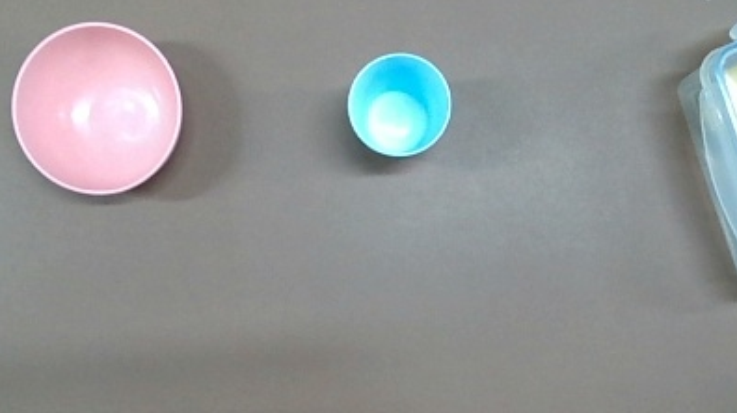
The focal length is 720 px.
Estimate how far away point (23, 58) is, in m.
0.614
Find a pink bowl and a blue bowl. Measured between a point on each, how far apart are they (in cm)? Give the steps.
Pink bowl: pixel (97, 97), depth ≈ 60.1 cm
Blue bowl: pixel (399, 97), depth ≈ 60.3 cm
Offset across the image ≈ 25.3 cm
Depth offset = 60.3 - 60.1 = 0.2 cm
Total distance = sqrt(offset across the image^2 + depth offset^2) = sqrt(25.3^2 + 0.2^2) = 25.3 cm
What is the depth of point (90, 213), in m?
0.621
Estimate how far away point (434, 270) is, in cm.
62.1
